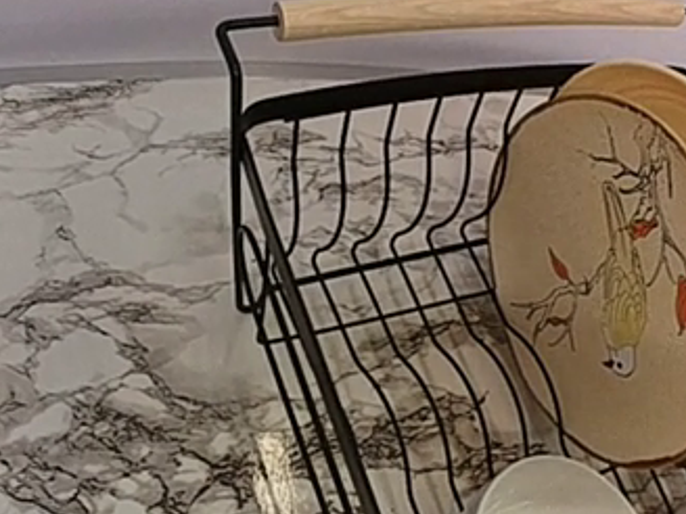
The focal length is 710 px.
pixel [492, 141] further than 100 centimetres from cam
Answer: no
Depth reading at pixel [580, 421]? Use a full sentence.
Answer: The scene depth at pixel [580, 421] is 37.9 centimetres.
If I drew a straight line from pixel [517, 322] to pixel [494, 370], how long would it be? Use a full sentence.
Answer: From pixel [517, 322] to pixel [494, 370] it is 3.4 centimetres.
